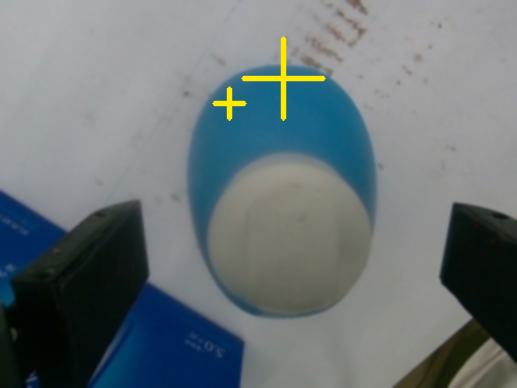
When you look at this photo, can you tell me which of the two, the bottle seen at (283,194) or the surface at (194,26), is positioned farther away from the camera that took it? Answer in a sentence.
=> Of the bottle seen at (283,194) and the surface at (194,26), the one sitting further away is the surface at (194,26).
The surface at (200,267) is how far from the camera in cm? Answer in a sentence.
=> In camera coordinates, the surface at (200,267) has a depth of 28.4 centimeters.
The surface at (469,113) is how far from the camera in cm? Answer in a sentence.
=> The range from the camera to the surface at (469,113) is 24.7 centimeters.
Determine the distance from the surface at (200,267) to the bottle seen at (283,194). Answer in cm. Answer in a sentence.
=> The direct distance between the surface at (200,267) and the bottle seen at (283,194) works out to 24.0 centimeters.
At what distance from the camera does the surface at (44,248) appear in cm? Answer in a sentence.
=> Relative to the camera, the surface at (44,248) sits at a depth of 24.8 centimeters.
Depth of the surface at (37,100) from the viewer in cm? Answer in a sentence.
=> Relative to the camera, the surface at (37,100) sits at a depth of 24.7 centimeters.
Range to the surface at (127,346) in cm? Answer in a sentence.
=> From the lens, the surface at (127,346) is about 22.7 centimeters away.
